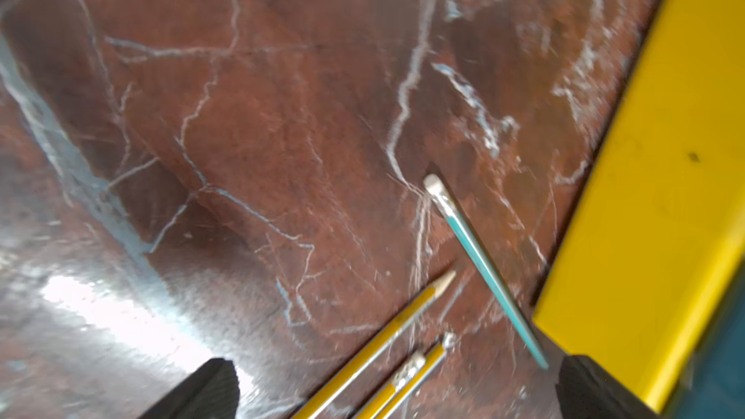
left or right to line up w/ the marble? Left.
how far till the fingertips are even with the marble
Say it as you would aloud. Four centimetres.
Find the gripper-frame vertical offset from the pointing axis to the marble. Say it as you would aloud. Up by seven centimetres.
